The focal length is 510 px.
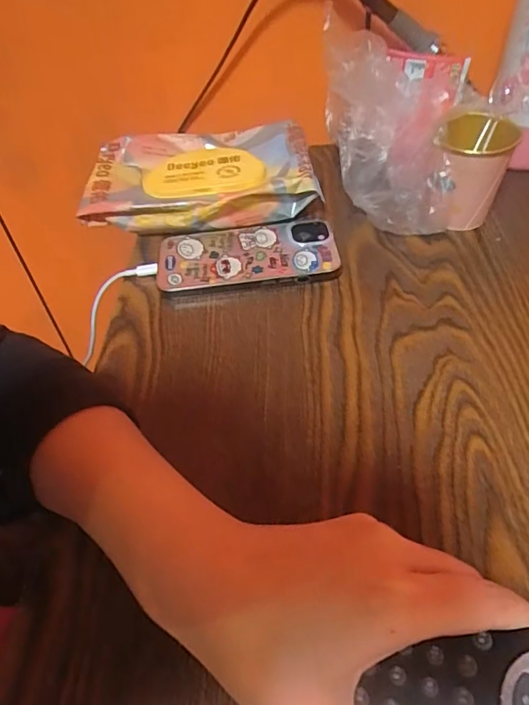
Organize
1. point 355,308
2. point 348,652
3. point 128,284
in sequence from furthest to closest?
point 128,284 → point 355,308 → point 348,652

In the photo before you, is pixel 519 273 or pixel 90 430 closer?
pixel 90 430

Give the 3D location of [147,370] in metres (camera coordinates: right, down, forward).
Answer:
(-0.083, 0.013, 0.360)

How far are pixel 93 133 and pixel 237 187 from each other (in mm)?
272

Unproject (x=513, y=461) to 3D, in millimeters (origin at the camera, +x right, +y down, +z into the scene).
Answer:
(141, 62, 289)

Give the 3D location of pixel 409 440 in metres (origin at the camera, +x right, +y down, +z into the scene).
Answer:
(0.086, 0.053, 0.303)

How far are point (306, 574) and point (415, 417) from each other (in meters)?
0.163

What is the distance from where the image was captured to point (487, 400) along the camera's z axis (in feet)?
1.049

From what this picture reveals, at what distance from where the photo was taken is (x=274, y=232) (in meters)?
0.444

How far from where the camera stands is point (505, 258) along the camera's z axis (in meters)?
0.410

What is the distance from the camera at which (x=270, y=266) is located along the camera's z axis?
1.354 ft

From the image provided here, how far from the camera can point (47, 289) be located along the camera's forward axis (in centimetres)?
86.7

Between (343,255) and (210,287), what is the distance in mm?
115

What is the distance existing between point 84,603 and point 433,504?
0.191 m

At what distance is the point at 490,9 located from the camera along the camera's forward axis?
761 millimetres

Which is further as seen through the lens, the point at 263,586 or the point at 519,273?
the point at 519,273

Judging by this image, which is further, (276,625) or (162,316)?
(162,316)

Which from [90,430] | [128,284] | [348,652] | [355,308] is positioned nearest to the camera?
[348,652]

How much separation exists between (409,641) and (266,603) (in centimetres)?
4.7

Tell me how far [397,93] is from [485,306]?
7.68 inches

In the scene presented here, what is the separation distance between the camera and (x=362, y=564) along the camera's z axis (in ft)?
0.564

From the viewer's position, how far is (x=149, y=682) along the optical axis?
0.230 metres

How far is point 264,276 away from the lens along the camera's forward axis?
408 millimetres
